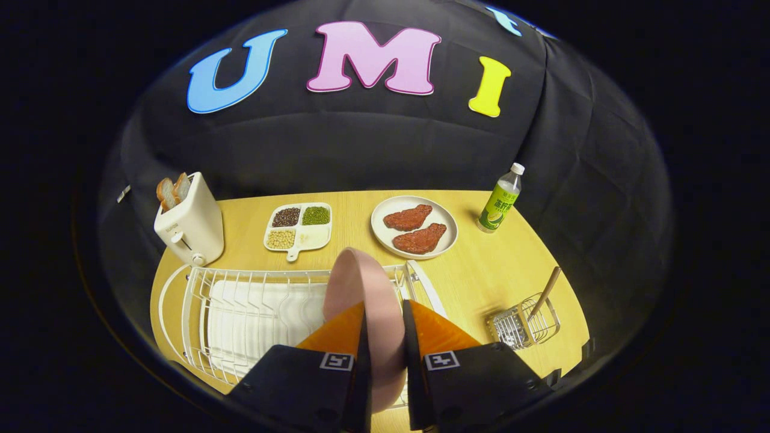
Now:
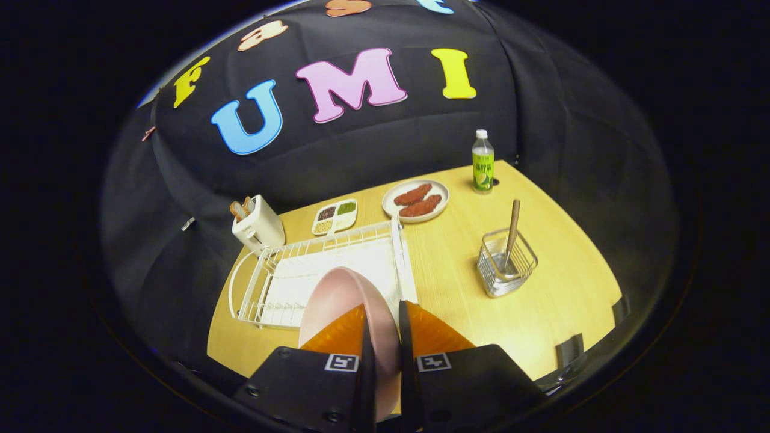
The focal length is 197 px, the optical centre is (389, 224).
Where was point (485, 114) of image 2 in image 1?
[495, 137]
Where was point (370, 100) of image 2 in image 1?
[389, 82]
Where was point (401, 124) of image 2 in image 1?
[411, 122]
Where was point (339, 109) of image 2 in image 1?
[345, 81]
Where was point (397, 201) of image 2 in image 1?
[389, 221]
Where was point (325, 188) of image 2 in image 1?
[289, 179]
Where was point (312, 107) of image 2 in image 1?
[313, 69]
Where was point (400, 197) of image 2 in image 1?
[393, 217]
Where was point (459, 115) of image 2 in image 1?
[472, 131]
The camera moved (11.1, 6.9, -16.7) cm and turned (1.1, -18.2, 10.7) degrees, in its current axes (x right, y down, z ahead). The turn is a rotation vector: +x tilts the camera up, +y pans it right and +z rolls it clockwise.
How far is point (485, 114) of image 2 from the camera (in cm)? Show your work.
Same point in image 1: (495, 137)
Lens distortion: too large to triangulate
Depth: about 65.9 cm
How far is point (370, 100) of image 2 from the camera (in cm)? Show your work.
Same point in image 1: (389, 82)
Lens distortion: too large to triangulate
Depth: about 56.5 cm
